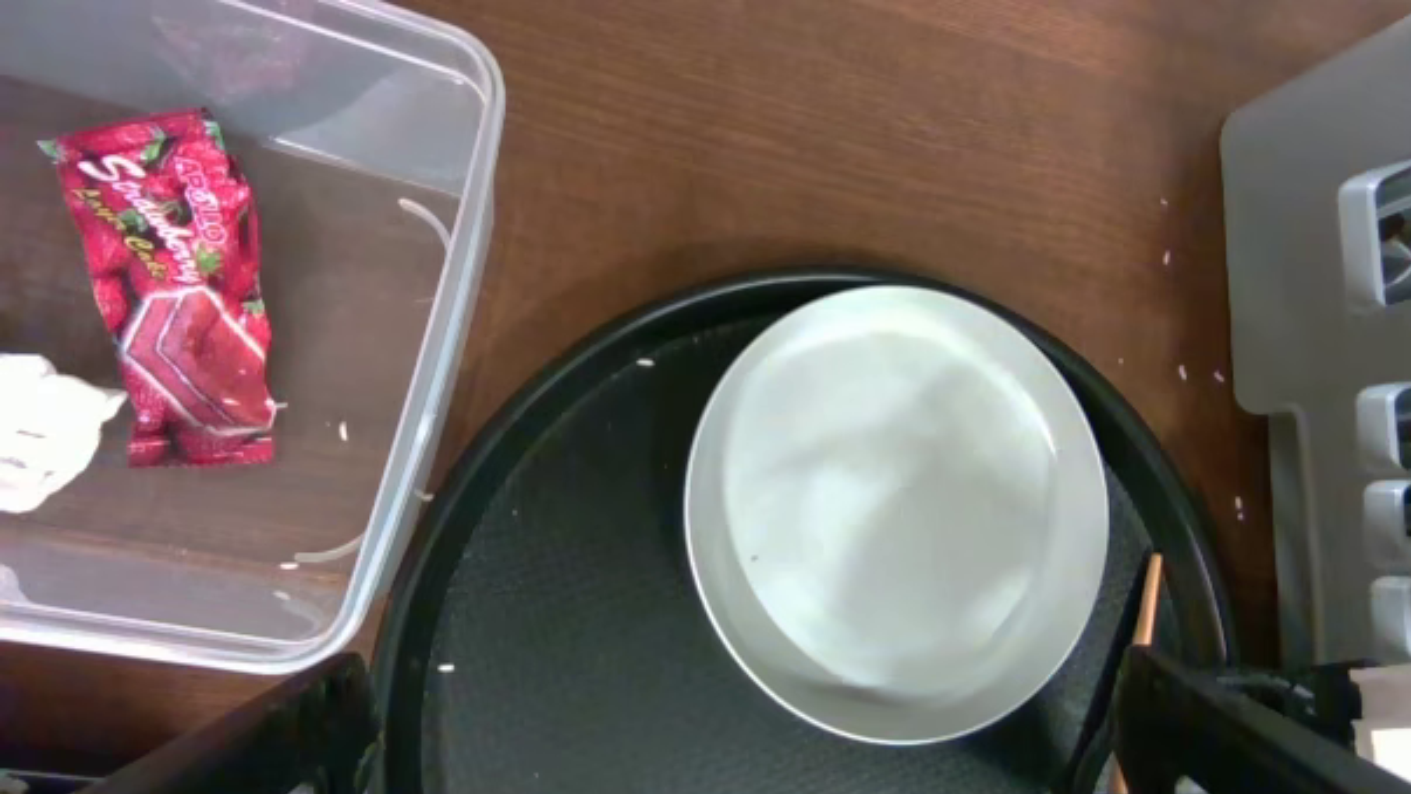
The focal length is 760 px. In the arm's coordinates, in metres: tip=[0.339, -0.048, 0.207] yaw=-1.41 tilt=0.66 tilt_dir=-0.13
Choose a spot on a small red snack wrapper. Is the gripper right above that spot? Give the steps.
Small red snack wrapper: at (157, 197)
Spot straight below the gripper: (629, 597)
Error right in the picture: about -0.178 m
Error up in the picture: about 0.143 m
Picture right, in the arm's axes = (cos(yaw), sin(yaw)) = (cos(-1.41), sin(-1.41)) = (0.160, -0.987)
Picture up, in the arm's axes = (-sin(yaw), cos(yaw)) = (0.987, 0.160)
Move = error right * picture right + error up * picture up = -0.178 * (0.160, -0.987) + 0.143 * (0.987, 0.160) = (0.113, 0.199) m
New position = tip + move = (0.339, -0.048) + (0.113, 0.199) = (0.452, 0.151) m
Length of the move = sqrt(0.113^2 + 0.199^2) = 0.229 m
Lined up (within 0.02 m)? 0.229 >= 0.02, so no
